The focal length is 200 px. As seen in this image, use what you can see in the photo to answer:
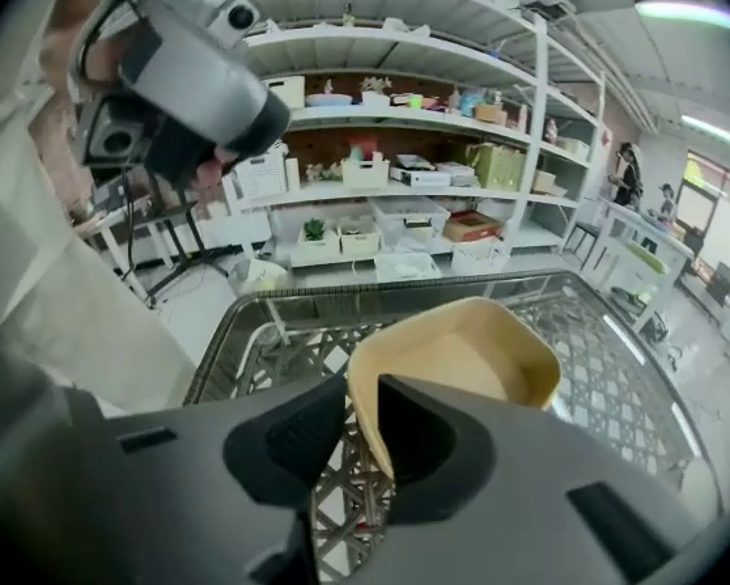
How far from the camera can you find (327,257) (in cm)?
122.5

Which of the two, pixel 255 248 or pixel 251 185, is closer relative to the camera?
pixel 251 185

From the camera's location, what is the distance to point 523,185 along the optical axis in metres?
1.101

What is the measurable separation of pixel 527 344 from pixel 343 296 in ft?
0.694

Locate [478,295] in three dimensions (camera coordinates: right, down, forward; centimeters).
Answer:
(17.5, 0.6, 28.4)

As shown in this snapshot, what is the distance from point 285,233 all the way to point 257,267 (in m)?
0.515

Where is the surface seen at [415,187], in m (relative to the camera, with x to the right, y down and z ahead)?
(0.287, -0.584, 1.008)

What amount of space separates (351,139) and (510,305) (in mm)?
1256

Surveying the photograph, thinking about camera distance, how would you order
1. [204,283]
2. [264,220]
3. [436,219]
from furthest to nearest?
[264,220] > [204,283] > [436,219]

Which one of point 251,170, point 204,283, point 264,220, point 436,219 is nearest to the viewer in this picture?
point 251,170

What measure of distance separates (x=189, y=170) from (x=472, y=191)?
142.6 cm

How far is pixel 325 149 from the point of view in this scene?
129.5cm

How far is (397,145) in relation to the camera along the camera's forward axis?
1367 millimetres

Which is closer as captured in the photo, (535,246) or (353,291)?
(353,291)

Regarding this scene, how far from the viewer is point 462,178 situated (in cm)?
108.1

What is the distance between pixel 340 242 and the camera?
1214mm

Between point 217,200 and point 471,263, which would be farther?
point 217,200

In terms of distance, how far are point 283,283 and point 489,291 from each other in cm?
102.8

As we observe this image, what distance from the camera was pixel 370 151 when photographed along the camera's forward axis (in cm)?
103.2

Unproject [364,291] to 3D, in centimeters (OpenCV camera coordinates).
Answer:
(-0.1, -0.2, 25.3)

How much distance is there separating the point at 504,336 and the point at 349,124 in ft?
5.497

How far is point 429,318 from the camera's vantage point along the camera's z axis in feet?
0.578

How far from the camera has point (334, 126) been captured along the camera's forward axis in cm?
119.0
